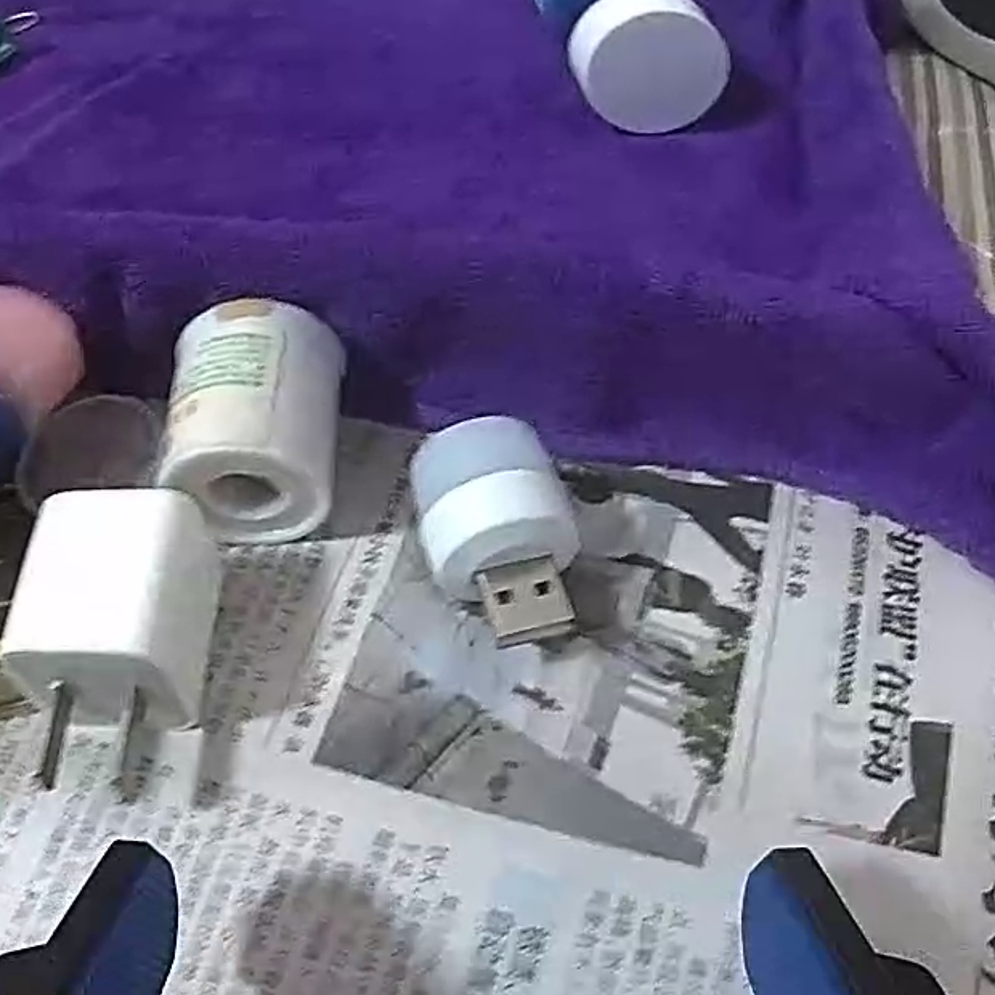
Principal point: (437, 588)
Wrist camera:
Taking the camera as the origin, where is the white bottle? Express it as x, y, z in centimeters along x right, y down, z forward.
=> (-3.2, -2.8, 14.7)
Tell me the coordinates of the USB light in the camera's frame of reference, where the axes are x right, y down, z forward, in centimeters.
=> (0.6, -1.3, 14.6)
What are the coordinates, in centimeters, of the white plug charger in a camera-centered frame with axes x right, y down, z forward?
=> (-4.9, 0.2, 13.2)
